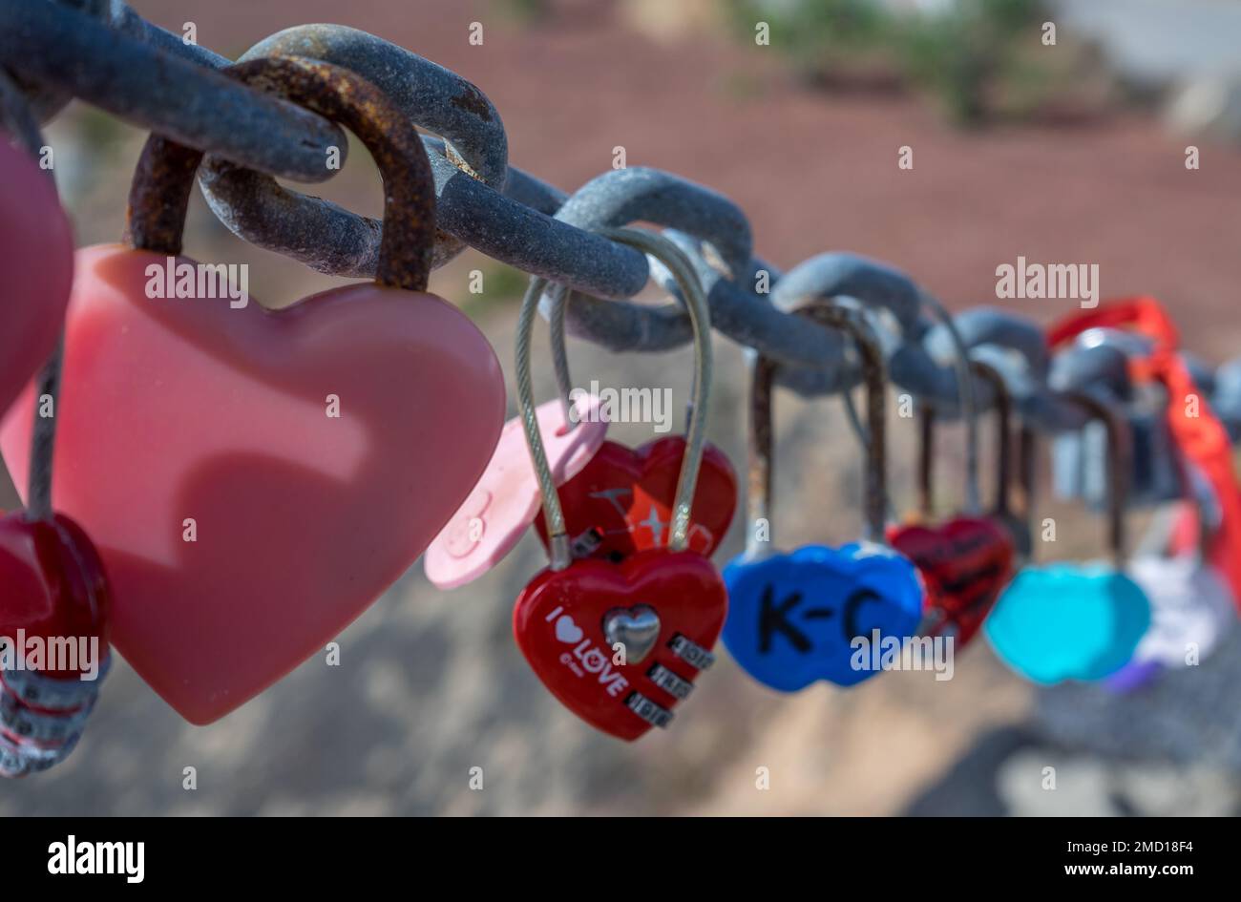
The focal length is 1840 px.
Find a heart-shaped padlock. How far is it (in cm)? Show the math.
Location: (640, 595)
Edges: (617, 736), (640, 234)
Apparent size = √((640 − 617)² + (736 − 234)²) = 503 px
Actual size ≈ 7.6 cm
Depth = focal length × actual size / apparent size = 1840 × 7.6 / 503 = 27.8 cm
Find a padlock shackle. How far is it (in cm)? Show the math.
Location: (695, 405)
Edges: (563, 568), (662, 236)
Apparent size = √((662 − 563)² + (568 − 236)²) = 346 px
Actual size ≈ 5.2 cm
Depth = focal length × actual size / apparent size = 1840 × 5.2 / 346 = 27.7 cm
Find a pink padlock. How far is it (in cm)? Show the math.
Location: (519, 478)
Edges: (447, 587), (563, 299)
Apparent size = √((563 − 447)² + (587 − 299)²) = 310 px
Actual size ≈ 4.8 cm
Depth = focal length × actual size / apparent size = 1840 × 4.8 / 310 = 28.5 cm
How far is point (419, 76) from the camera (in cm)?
23.0
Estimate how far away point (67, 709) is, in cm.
22.2
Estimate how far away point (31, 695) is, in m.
0.220
